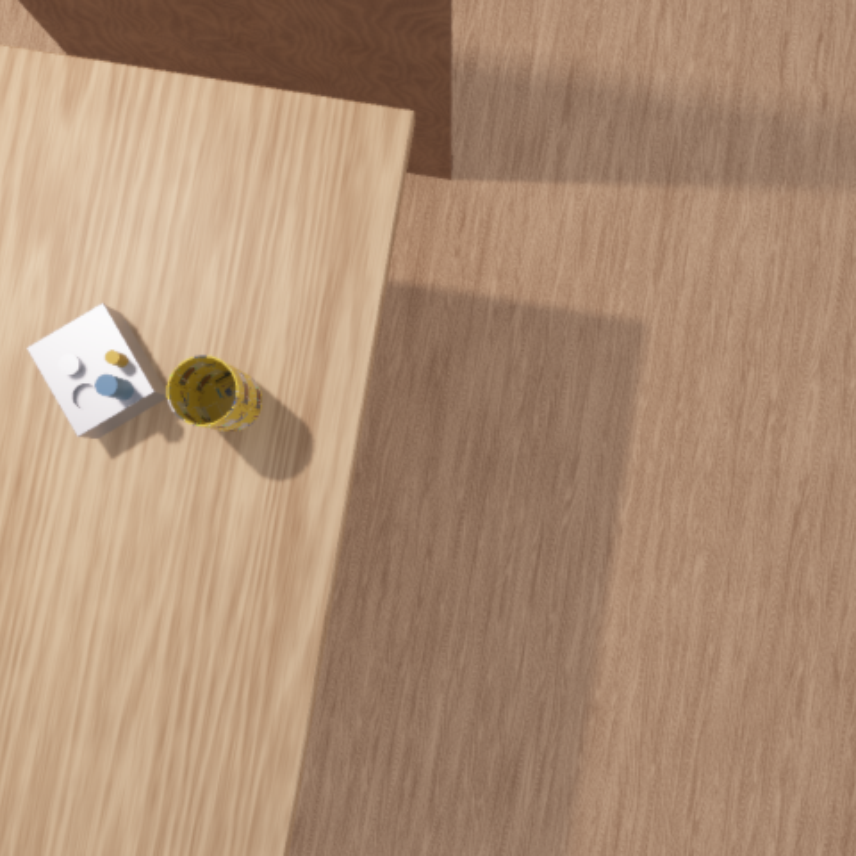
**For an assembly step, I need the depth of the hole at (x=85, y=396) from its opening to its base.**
Approx. 0.8 cm

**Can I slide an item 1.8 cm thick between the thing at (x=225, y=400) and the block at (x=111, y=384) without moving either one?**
Yes

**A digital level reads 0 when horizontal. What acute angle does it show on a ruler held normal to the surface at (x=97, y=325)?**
Approx. 90°

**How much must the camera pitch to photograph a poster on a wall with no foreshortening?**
Approx. 86°

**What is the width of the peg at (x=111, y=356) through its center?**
Approx. 1.5 cm

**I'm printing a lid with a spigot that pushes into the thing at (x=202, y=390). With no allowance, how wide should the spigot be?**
Approx. 6.3 cm

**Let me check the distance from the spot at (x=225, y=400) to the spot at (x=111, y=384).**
Approx. 12.0 cm

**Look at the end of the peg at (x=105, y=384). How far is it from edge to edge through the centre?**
Approx. 2.2 cm

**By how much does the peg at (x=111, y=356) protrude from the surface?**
Approx. 2.3 cm

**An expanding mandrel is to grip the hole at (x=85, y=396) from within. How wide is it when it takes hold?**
Approx. 2.6 cm

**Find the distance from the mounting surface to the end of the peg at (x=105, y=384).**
Approx. 4.2 cm

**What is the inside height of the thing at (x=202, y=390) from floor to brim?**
Approx. 9.8 cm

